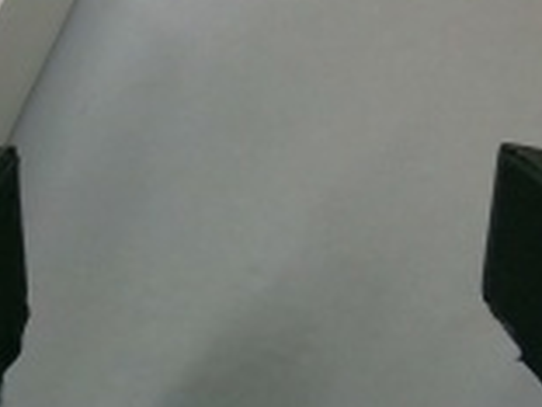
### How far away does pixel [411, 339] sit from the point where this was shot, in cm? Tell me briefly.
About 15.0 cm.

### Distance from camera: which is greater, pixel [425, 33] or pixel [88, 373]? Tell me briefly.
Pixel [425, 33], by depth.

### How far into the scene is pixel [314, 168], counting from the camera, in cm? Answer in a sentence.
I'd estimate 16.7 cm.

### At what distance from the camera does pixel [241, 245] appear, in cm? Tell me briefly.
Maybe 15.9 cm.

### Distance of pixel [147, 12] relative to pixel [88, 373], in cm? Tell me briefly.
About 9.1 cm.

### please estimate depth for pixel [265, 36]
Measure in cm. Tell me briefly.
Approximately 18.3 cm.

